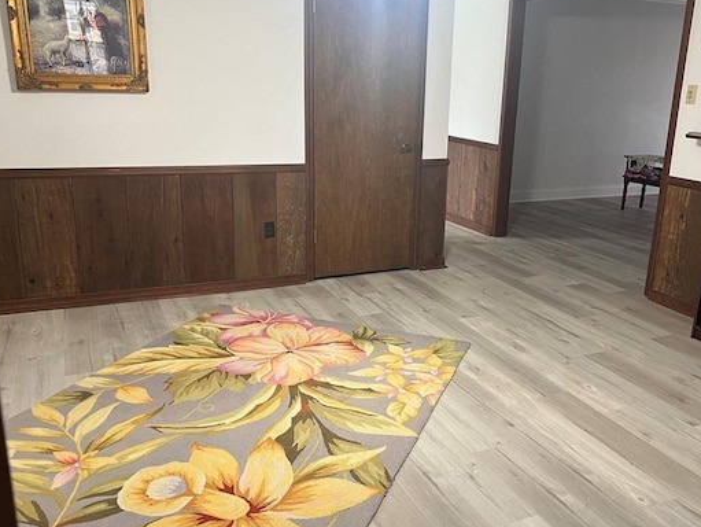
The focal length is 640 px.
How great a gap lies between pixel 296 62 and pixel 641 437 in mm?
2966

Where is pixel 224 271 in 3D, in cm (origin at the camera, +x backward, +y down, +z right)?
(-432, 5, -83)

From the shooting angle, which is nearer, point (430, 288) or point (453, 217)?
point (430, 288)

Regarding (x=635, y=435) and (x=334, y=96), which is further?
(x=334, y=96)

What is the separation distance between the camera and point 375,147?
14.7ft

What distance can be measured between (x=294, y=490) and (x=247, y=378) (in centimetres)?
90

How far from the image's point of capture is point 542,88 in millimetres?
7178

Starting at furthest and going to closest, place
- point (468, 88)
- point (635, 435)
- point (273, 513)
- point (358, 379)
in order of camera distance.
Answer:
1. point (468, 88)
2. point (358, 379)
3. point (635, 435)
4. point (273, 513)

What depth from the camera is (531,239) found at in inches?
229

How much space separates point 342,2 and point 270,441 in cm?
288

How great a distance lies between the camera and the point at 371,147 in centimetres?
446

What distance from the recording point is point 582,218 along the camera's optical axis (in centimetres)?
668

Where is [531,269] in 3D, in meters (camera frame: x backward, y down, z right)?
(-4.91, 0.05, 1.40)

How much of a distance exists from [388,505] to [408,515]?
3.1 inches

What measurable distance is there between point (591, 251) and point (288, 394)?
3.50 m

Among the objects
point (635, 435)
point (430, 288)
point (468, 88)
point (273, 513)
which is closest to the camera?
point (273, 513)

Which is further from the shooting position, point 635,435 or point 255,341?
point 255,341

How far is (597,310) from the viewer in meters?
4.03

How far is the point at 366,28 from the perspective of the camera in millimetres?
4253

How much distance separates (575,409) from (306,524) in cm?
136

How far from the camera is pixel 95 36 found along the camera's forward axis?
3.66 meters

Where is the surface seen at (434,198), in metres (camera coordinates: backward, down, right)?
(-4.77, -0.48, 0.62)

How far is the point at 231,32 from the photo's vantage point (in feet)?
13.0
